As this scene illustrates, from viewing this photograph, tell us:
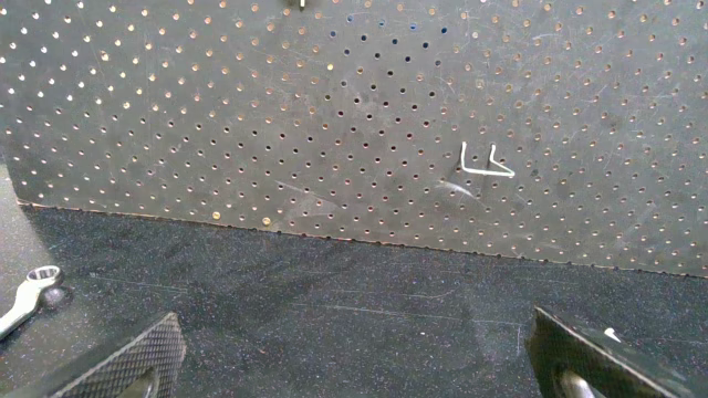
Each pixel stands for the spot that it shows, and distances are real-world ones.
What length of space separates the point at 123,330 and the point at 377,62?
0.288m

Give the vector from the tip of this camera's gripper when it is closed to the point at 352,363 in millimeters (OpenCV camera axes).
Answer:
(4, 82, 161)

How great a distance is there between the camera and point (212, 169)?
351 millimetres

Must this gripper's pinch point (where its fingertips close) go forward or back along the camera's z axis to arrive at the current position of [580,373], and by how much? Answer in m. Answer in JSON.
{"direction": "back", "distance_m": 0.025}

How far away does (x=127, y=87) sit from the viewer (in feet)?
1.048

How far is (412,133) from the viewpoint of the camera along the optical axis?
329mm

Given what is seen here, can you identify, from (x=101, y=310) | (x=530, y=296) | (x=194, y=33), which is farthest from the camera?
(x=530, y=296)

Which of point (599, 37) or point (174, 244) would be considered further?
point (174, 244)

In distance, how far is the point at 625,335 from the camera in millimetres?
310

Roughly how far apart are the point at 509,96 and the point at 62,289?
40.5cm

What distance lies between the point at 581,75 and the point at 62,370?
0.373 m

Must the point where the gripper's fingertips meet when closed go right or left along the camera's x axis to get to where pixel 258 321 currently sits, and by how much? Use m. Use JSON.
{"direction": "left", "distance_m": 0.069}

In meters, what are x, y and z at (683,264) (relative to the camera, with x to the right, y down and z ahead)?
(0.352, 0.068, 0.372)

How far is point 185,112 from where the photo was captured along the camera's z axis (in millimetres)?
328

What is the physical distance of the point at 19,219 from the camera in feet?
1.154

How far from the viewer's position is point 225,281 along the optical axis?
312 mm

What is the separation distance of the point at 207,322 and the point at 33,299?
0.129m

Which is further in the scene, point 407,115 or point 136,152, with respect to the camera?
point 136,152

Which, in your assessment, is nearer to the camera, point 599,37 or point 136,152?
point 599,37

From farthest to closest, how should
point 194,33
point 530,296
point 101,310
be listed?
point 530,296, point 194,33, point 101,310

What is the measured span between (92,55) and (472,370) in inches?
15.93

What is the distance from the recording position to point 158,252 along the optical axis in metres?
0.333

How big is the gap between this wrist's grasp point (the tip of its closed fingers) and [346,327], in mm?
198

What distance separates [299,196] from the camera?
361 mm

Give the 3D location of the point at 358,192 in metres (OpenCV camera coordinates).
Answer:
(0.013, -0.007, 0.357)

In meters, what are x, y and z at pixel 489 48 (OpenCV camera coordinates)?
(0.119, -0.126, 0.296)

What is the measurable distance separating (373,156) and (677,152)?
27.7cm
